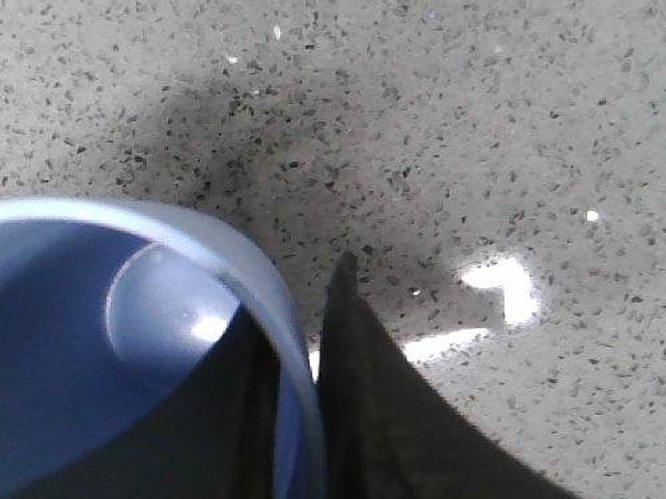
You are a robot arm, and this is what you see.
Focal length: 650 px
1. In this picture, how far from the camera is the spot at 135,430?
From the lens, the spot at 135,430 is about 7.7 centimetres away.
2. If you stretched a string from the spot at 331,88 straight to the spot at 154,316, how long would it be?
The real-world distance between the spot at 331,88 and the spot at 154,316 is approximately 8.6 centimetres.
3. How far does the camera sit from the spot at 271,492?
Along the camera's viewing axis, the spot at 271,492 is 9.1 centimetres out.
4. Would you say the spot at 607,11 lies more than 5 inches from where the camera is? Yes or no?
yes
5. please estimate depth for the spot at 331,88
The spot at 331,88 has a depth from the camera of 19.2 centimetres.
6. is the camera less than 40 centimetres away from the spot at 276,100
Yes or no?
yes
